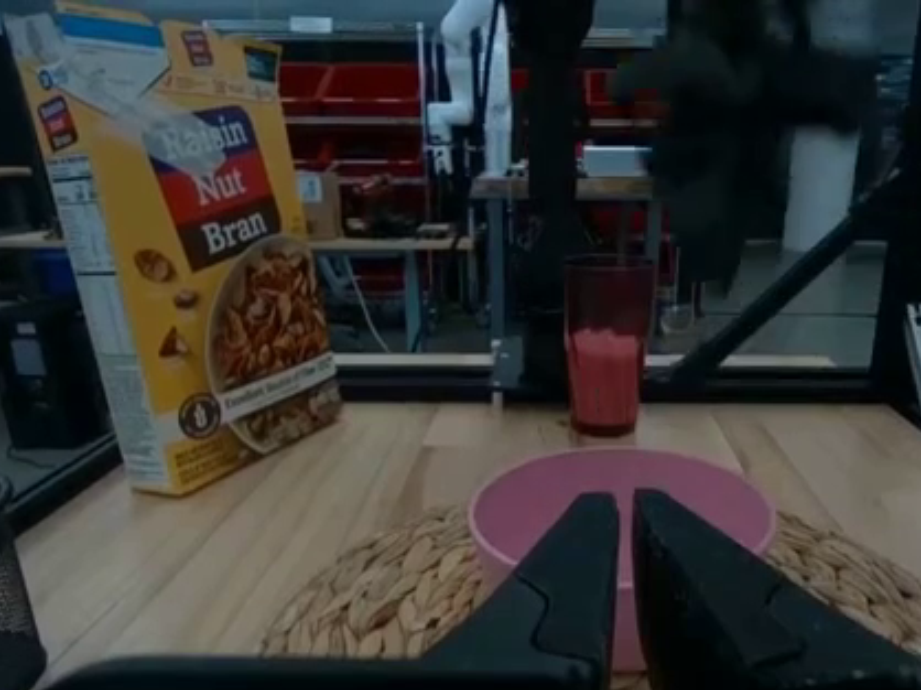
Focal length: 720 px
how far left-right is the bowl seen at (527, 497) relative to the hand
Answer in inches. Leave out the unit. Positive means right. -1.3
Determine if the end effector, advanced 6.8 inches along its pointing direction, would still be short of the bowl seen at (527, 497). Yes.
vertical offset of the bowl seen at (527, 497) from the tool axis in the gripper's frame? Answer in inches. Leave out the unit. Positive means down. 5.1
